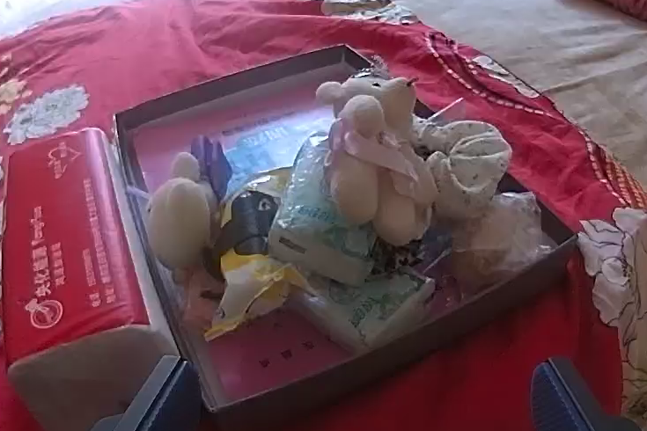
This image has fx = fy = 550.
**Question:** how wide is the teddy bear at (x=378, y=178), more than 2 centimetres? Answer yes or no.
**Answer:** Yes.

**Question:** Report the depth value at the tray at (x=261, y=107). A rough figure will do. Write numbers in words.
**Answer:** Forty-six centimetres.

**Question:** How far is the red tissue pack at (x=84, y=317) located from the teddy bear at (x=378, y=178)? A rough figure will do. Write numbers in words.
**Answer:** Fourteen centimetres.

